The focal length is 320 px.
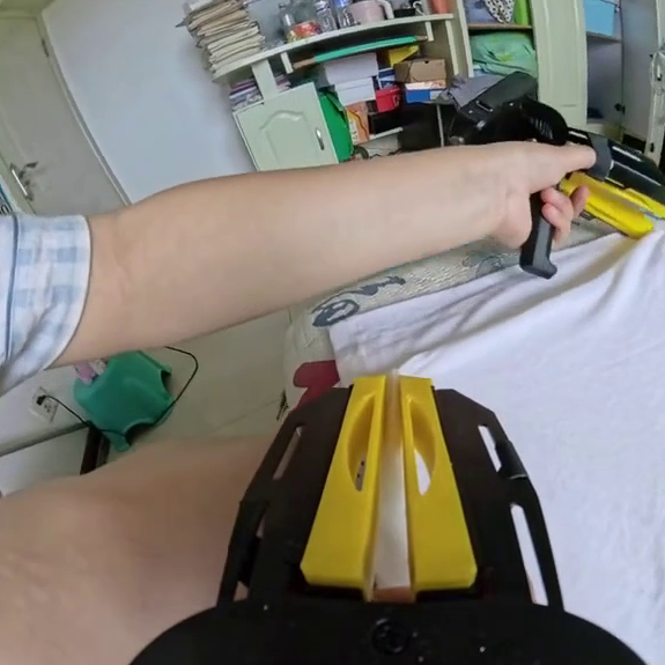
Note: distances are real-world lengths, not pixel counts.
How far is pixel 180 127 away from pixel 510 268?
2240mm

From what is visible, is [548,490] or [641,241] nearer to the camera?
[548,490]

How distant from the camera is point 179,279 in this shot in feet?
0.55

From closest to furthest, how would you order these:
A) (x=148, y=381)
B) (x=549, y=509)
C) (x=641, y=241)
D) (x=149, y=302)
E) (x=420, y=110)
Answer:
1. (x=549, y=509)
2. (x=149, y=302)
3. (x=641, y=241)
4. (x=148, y=381)
5. (x=420, y=110)

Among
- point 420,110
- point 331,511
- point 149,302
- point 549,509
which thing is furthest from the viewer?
point 420,110

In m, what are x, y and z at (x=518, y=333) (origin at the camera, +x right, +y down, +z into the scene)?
(0.128, -0.003, 0.201)

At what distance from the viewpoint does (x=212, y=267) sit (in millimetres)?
170

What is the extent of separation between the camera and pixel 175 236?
0.16 metres

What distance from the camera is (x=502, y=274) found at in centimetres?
25.3

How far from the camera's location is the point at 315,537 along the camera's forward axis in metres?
0.06

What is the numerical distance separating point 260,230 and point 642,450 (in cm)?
24.3

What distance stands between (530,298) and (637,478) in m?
0.15

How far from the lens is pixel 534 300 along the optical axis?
221 mm

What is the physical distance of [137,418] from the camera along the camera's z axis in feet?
3.76

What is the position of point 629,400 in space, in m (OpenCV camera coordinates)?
(0.179, 0.035, 0.139)

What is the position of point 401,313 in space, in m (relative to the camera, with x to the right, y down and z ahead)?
(0.055, -0.016, 0.255)

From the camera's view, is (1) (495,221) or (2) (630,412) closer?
(2) (630,412)

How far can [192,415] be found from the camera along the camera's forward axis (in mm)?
1136

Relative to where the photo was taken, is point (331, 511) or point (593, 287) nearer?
point (331, 511)

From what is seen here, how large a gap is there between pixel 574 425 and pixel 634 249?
21.8cm

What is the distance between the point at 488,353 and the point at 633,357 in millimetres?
106

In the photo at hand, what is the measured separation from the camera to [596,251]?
239 millimetres

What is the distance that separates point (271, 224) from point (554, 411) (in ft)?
0.62
